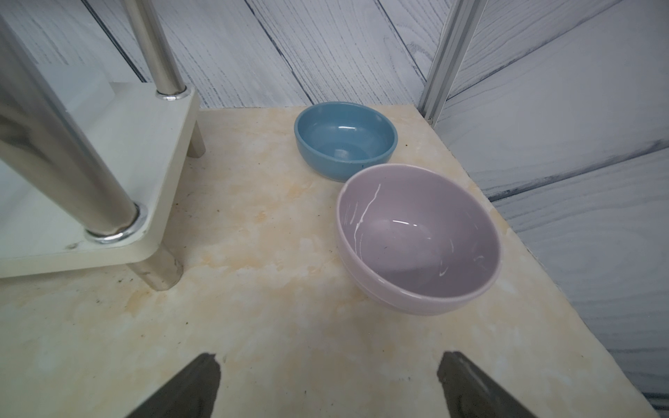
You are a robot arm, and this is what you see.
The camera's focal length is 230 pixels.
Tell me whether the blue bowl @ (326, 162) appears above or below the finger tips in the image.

In the image, the blue bowl @ (326, 162) is above the finger tips.

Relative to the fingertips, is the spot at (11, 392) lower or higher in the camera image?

In the camera image, the spot at (11, 392) appears lower than the fingertips.

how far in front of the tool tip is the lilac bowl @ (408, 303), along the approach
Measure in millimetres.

35 mm along the approach axis.

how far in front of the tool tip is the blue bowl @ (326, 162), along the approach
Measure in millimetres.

163 mm along the approach axis.

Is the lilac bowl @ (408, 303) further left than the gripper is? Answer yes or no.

no

